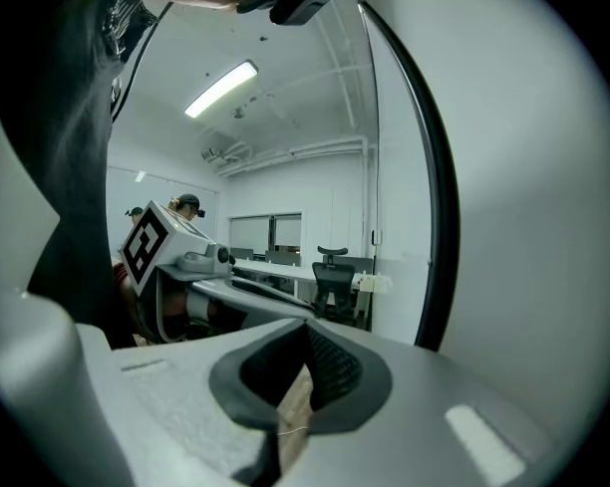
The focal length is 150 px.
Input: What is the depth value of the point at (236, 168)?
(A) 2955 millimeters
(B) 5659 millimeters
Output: A
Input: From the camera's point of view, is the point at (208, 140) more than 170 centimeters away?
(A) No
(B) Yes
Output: B
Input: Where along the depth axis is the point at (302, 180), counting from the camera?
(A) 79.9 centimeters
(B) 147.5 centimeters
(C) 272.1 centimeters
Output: C
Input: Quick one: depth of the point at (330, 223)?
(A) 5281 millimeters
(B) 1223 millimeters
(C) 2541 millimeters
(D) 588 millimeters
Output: C
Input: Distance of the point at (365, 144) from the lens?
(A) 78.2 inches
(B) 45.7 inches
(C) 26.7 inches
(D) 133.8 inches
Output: A
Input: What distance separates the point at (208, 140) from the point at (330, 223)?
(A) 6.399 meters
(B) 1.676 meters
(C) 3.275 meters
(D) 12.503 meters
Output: C
